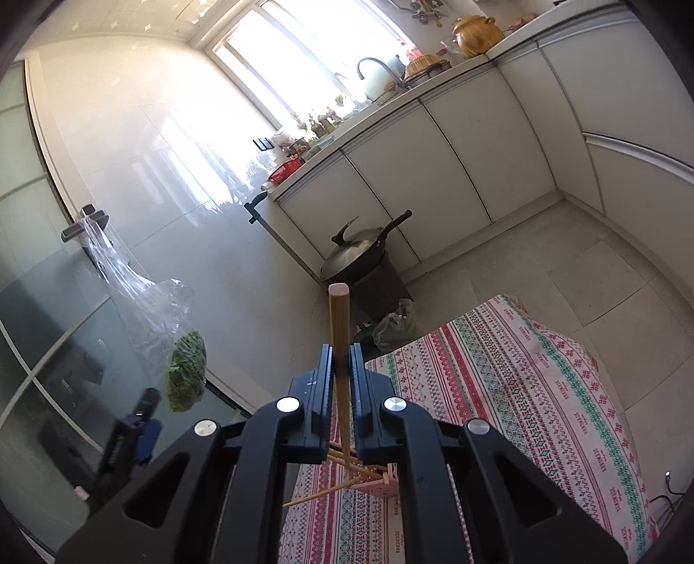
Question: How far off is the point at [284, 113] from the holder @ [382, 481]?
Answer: 200.1 centimeters

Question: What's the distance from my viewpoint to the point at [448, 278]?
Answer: 117.0 centimeters

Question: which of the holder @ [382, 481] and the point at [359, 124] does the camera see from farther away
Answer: The point at [359, 124]

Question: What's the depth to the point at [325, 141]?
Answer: 145.1 centimeters

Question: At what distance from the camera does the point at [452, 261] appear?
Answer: 123.5 centimeters

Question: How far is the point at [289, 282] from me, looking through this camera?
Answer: 105.3 centimeters

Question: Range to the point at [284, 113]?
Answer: 155.3 centimeters

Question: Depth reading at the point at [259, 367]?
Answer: 74.2 centimeters

